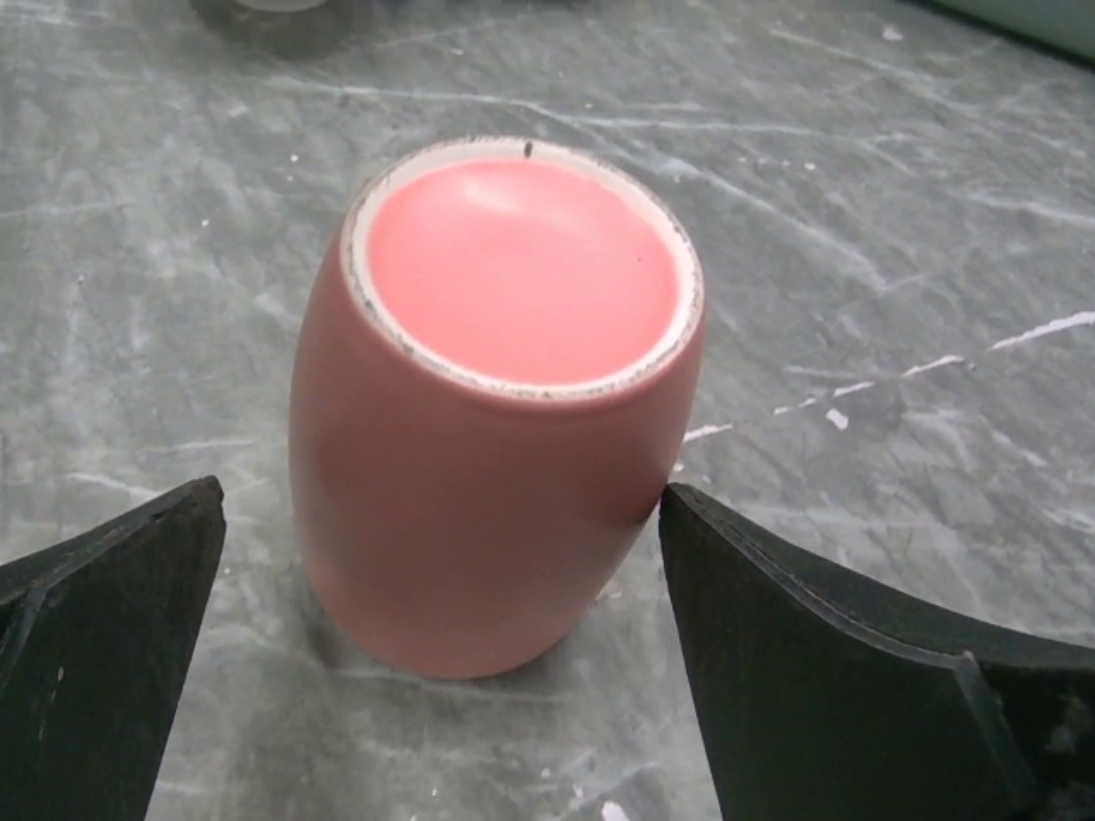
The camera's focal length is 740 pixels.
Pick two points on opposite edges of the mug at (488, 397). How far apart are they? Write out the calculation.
Actual size ≈ 11.2 cm
Endpoints: (420, 674), (552, 143)
Size in pixels = √((552 - 420)² + (674 - 143)²) = 547 px
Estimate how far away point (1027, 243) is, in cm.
29.9
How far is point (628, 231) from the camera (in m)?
0.120
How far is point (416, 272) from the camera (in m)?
0.112
